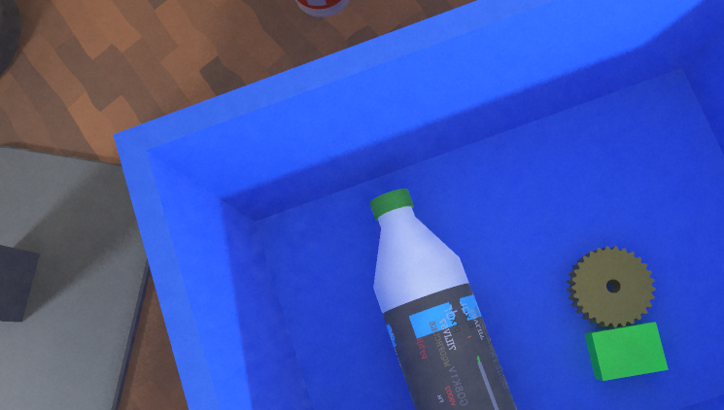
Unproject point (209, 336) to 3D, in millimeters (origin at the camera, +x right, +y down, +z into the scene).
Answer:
(-74, 64, 344)

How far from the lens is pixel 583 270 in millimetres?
508

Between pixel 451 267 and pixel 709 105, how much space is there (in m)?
0.233

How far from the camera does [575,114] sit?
55.2cm

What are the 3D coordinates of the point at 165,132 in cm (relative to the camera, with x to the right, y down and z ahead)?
(-9.7, -3.6, 35.0)

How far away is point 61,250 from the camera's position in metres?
0.565

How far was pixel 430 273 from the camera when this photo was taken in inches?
18.76

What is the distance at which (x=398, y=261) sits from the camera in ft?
1.590

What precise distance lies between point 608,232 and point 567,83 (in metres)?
0.123

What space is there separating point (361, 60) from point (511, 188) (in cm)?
23.7

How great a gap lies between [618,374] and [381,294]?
0.171 meters

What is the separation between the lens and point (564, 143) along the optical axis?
54.8cm

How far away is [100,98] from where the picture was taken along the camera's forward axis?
0.597m

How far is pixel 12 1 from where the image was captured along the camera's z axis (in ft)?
2.000

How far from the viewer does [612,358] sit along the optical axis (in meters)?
0.493

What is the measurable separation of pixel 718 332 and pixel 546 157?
0.174 m

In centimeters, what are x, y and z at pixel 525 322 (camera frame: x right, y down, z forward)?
(12.0, 8.6, 52.7)

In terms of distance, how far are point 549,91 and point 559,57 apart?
6.5 cm
